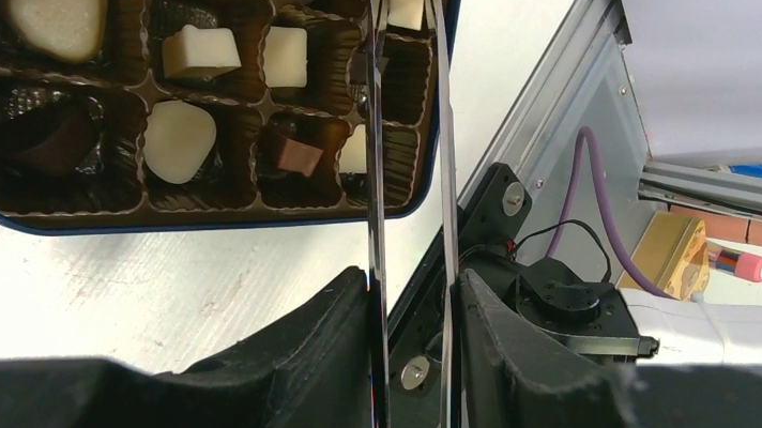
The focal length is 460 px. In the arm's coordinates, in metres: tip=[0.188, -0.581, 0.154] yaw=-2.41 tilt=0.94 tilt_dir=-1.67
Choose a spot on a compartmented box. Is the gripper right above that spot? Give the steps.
Compartmented box: at (69, 182)
Spot straight below the gripper: (292, 222)
Error right in the image ≈ -0.072 m
Error up in the image ≈ 0.024 m
Image right, in the arm's axes = (cos(yaw), sin(yaw)) = (cos(-2.41), sin(-2.41)) = (-0.744, -0.668)
Image up, in the arm's axes = (-sin(yaw), cos(yaw)) = (0.668, -0.744)
Move = error right · image right + error up · image up = -0.072 · (-0.744, -0.668) + 0.024 · (0.668, -0.744) = (0.070, 0.030) m
Goal = tip + move = (0.188, -0.581) + (0.070, 0.030) = (0.258, -0.551) m
Distance to move = √(0.070² + 0.030²) = 0.076 m
Lined up (within 0.02 m)? 0.076 ≥ 0.02, so no
